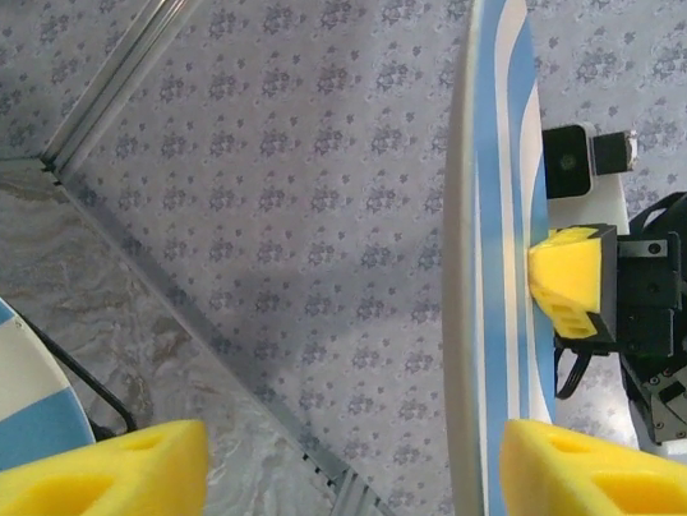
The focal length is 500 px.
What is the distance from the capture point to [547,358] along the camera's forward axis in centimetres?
23.7

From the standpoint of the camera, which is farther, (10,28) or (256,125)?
(256,125)

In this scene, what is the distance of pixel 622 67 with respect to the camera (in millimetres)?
617

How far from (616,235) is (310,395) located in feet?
2.255

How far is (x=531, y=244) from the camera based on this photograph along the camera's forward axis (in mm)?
229

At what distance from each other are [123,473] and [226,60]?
0.768 metres

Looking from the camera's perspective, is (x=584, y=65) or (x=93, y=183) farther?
(x=93, y=183)

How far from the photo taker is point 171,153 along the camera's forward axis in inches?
32.01

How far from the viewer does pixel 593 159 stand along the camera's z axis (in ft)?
0.924

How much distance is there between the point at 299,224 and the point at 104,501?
72.9cm

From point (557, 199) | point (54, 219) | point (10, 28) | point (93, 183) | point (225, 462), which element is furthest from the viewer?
point (93, 183)

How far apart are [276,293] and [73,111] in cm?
43.6

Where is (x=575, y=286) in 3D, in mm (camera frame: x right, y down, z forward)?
(103, 13, 222)

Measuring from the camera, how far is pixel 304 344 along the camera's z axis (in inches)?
32.98

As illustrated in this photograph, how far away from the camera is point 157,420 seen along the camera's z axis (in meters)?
0.648

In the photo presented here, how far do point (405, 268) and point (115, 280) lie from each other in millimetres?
437

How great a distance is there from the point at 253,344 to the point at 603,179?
683 millimetres

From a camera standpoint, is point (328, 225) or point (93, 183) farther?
point (93, 183)

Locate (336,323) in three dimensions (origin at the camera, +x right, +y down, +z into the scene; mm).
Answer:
(-11, 106, 814)

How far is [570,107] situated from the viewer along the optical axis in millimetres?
645

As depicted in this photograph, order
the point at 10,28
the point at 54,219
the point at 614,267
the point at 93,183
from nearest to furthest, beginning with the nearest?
the point at 614,267
the point at 10,28
the point at 54,219
the point at 93,183

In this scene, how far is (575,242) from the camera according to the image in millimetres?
227

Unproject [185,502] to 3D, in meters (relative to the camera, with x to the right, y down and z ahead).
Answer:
(-0.026, 0.041, 0.083)
